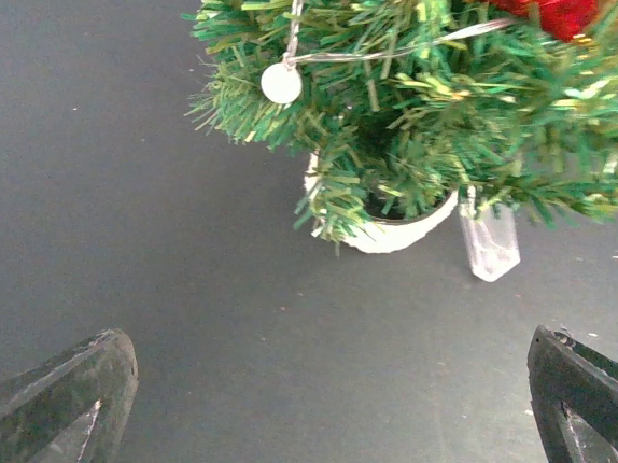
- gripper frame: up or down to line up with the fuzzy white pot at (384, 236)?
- Down.
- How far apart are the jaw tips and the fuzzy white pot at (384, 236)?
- ~187 mm.
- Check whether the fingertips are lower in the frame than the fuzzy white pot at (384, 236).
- Yes.
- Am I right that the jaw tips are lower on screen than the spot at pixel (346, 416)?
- No.
